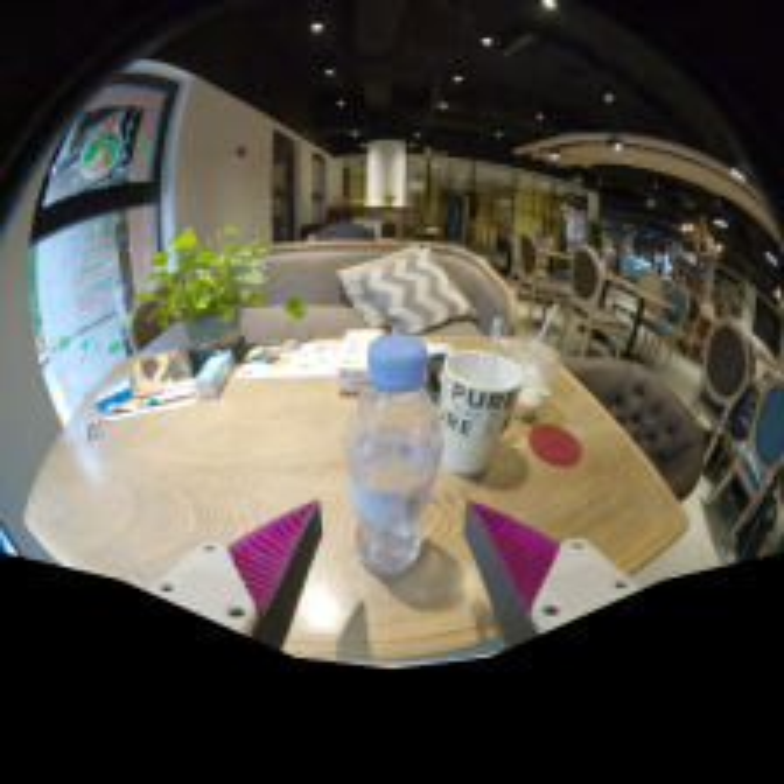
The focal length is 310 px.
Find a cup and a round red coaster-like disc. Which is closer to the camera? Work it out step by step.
Cup: at (481, 390), depth ~ 29.2 cm
Round red coaster-like disc: at (554, 446), depth ~ 40.7 cm
Compare the depths: 29.2 < 40.7
Answer: cup
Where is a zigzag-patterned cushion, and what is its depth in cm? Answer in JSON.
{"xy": [414, 295], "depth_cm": 127.2}
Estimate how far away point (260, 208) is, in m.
2.611
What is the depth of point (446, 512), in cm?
31.6
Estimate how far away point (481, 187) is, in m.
5.136
